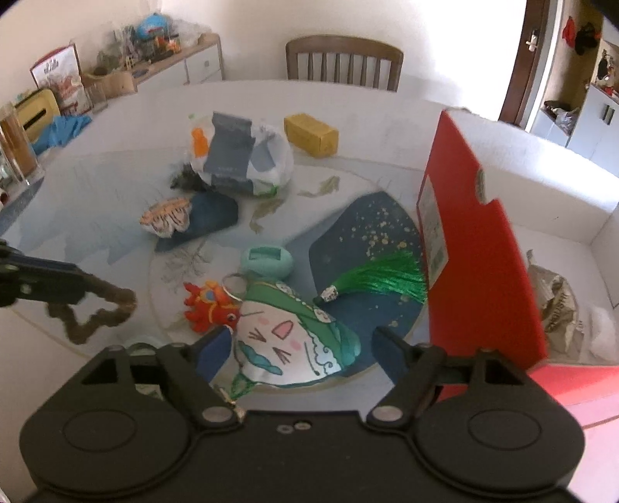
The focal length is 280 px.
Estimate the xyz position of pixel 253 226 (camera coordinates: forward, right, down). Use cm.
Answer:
(25.5, -4.4, -3.3)

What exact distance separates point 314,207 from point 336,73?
1.003 meters

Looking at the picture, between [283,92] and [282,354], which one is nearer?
[282,354]

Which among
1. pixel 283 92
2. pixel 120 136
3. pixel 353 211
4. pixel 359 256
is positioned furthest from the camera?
pixel 283 92

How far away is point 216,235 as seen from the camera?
250 mm

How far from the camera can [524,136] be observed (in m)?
0.182

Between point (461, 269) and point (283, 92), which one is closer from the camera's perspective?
point (461, 269)

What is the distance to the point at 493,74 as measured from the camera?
82.1 centimetres

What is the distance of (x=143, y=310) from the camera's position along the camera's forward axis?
8.00 inches

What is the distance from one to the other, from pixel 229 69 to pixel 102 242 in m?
1.180

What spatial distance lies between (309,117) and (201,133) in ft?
0.477

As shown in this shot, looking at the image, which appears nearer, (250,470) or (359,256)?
(250,470)

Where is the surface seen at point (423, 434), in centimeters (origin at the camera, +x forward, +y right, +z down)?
(4.5, 2.3, 3.3)

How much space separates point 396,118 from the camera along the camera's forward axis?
0.404 meters

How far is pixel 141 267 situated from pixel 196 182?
0.348 feet

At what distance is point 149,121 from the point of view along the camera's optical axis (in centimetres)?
42.9

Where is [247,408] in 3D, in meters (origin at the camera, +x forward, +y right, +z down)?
(0.162, -0.034, 0.090)

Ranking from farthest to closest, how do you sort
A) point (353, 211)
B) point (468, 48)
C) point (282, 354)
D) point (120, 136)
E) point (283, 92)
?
point (468, 48) > point (283, 92) > point (120, 136) > point (353, 211) > point (282, 354)

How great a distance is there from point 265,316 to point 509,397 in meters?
0.119

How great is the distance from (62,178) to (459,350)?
0.561 m

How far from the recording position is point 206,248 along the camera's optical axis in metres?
0.241

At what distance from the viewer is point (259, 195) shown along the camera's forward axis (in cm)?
28.2

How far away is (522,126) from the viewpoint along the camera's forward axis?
204.4 cm
